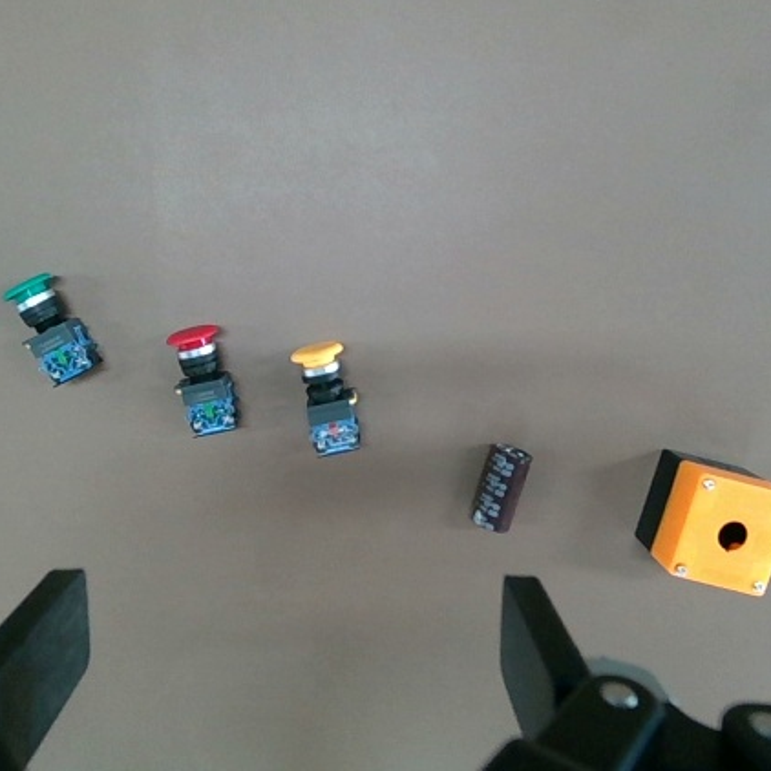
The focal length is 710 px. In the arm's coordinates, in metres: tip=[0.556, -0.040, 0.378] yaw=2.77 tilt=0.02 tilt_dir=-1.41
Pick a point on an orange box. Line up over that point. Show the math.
Orange box: pixel (715, 523)
Going straight down, the gripper lands at: (333, 369)
Gap right in the image ≈ 0.268 m
Gap up in the image ≈ -0.108 m
Image right, in the arm's axes = (cos(yaw), sin(yaw)) = (cos(2.77), sin(2.77)) = (-0.932, 0.363)
Image up, in the arm's axes = (-sin(yaw), cos(yaw)) = (-0.363, -0.932)
Move = gap right · image right + gap up · image up = 0.268 · (-0.932, 0.363) + (-0.108) · (-0.363, -0.932) = (-0.211, 0.198) m
Target = tip + move = (0.556, -0.040) + (-0.211, 0.198) = (0.345, 0.158) m
Distance to move = √((-0.211)² + 0.198²) = 0.289 m
Lined up already (within 0.02 m)? 0.289 ≥ 0.02, so no
